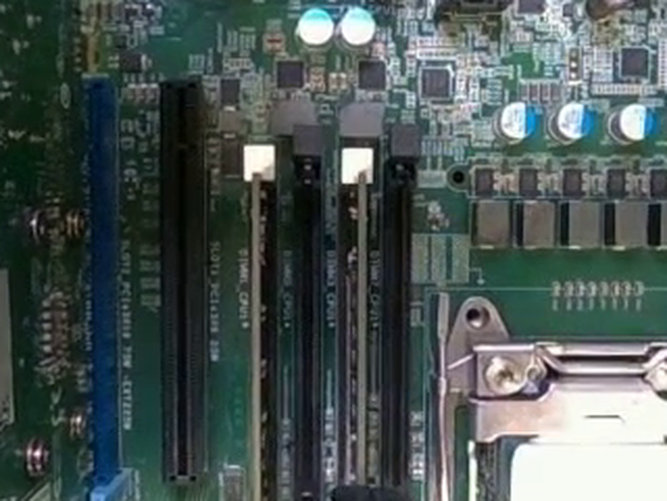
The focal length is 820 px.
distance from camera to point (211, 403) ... 0.190 metres.
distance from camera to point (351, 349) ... 0.187 metres.
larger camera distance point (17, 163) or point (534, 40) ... Point (534, 40).
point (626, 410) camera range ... 0.188 metres.
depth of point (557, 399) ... 0.188 metres.
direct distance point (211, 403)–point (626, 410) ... 0.095 metres.
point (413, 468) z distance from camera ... 0.191 metres.
